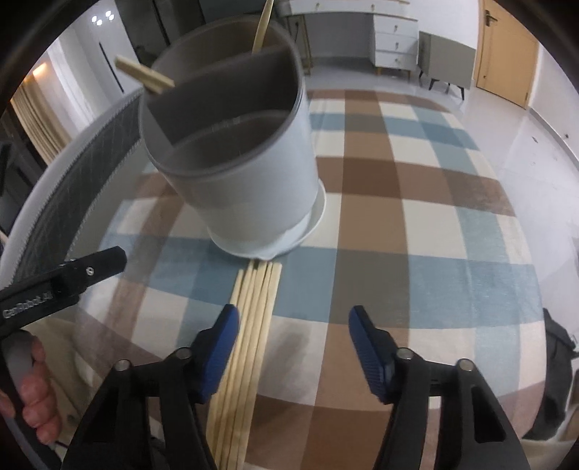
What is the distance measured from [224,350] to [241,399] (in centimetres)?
7.7

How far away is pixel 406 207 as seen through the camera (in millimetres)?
193

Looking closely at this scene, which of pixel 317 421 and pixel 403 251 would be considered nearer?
pixel 317 421

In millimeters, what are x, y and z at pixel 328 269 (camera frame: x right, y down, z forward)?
(26, 14, 176)

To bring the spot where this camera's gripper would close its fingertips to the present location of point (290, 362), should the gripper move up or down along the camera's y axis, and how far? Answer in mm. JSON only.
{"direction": "down", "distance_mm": 42}

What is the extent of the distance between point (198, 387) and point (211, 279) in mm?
133

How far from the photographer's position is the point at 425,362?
0.07 metres

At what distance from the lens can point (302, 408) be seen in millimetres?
126

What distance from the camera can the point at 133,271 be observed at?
0.21 m

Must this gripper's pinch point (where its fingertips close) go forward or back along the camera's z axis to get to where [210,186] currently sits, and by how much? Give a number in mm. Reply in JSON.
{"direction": "back", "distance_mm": 21}

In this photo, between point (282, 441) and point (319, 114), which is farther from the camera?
point (319, 114)

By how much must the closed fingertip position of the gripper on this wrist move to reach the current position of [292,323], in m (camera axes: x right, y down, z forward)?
(-0.003, 0.017, 0.029)

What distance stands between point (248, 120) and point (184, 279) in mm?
153

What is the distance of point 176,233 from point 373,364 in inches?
9.04

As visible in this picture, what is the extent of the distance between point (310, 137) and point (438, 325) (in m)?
0.16

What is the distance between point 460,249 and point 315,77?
5.566 ft

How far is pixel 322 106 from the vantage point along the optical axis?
1.047 ft

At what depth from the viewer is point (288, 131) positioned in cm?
10.1

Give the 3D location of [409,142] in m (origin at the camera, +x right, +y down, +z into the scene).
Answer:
(0.152, -0.145, 0.243)

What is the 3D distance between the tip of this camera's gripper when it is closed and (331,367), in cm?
5.1

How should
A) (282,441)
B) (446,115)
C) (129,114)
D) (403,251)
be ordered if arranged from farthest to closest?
1. (129,114)
2. (446,115)
3. (403,251)
4. (282,441)

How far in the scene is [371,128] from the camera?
0.873ft

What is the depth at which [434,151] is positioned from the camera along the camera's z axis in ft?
0.75

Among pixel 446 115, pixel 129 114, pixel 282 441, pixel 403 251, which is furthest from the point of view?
pixel 129 114

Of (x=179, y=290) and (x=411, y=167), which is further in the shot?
(x=411, y=167)

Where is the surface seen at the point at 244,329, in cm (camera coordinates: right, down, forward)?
(-3.8, 6.0, 16.0)

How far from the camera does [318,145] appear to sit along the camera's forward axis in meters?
0.26
